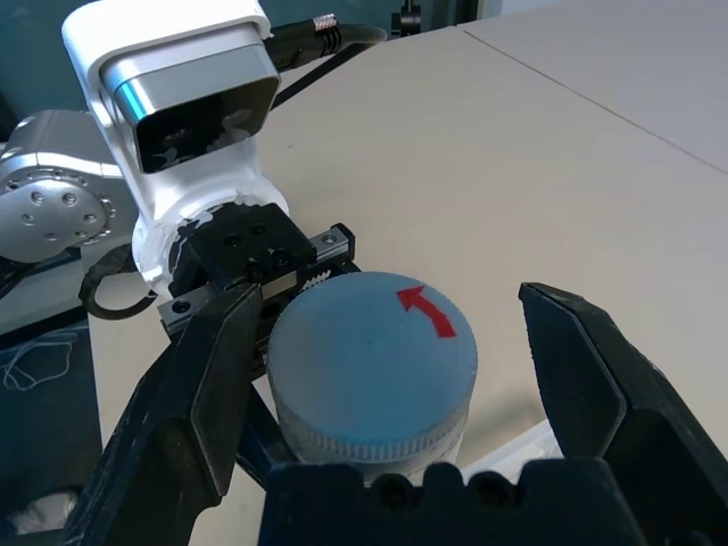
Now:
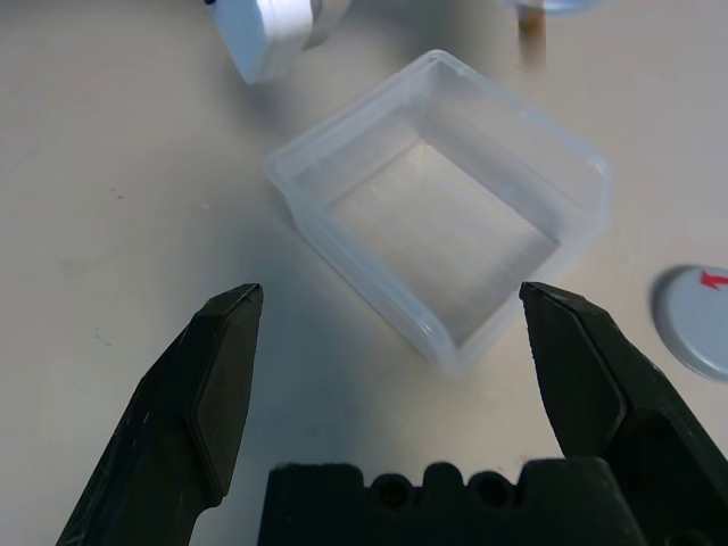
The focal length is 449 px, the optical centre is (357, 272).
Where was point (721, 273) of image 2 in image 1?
out of view
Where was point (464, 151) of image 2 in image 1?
hidden
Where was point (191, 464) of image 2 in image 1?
on the gripper
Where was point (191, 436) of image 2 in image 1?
on the gripper
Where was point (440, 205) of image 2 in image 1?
hidden
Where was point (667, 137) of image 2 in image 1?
out of view
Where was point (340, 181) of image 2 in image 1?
hidden
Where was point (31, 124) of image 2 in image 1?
hidden
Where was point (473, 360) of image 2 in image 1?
out of view
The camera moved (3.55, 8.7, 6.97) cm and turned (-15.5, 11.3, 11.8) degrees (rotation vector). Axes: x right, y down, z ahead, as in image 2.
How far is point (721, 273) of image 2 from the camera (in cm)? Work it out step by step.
Match in image 1: out of view, so can't triangulate
Depth: about 20.2 cm
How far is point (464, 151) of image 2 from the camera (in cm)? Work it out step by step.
Match in image 1: hidden, so can't triangulate
Depth: about 23.3 cm
